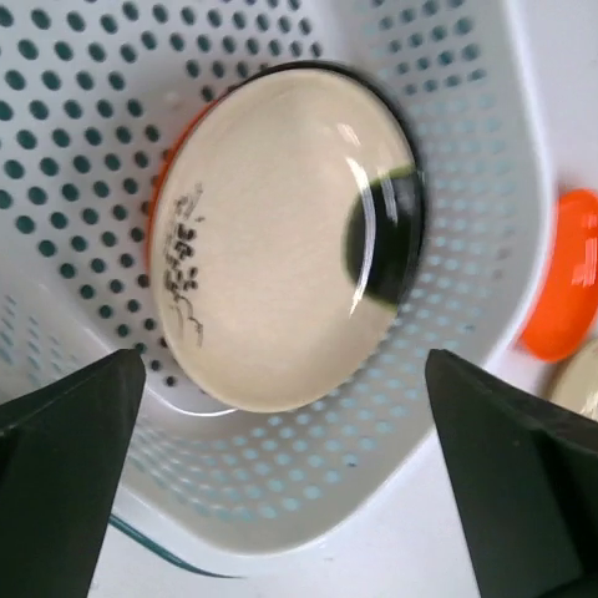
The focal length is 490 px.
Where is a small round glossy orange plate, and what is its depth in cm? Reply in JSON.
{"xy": [584, 252], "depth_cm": 43.4}
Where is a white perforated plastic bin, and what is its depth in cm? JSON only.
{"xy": [44, 109], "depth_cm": 18.4}
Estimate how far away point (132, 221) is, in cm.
21.2
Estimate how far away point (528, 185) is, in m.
0.241
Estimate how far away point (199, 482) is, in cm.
20.5
